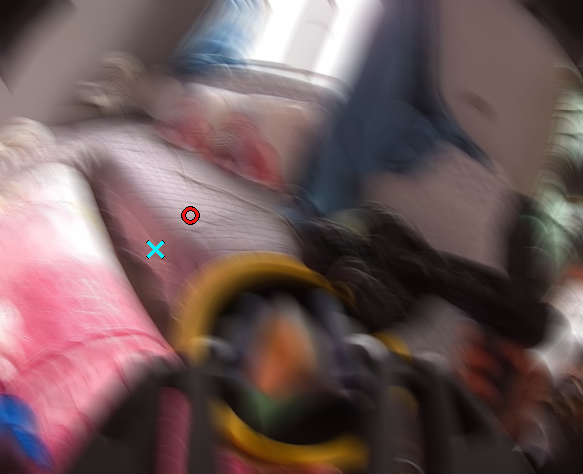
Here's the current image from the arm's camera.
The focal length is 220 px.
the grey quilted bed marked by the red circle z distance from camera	51.6 centimeters
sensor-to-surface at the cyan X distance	49.6 centimeters
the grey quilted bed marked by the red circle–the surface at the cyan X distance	12.6 centimeters
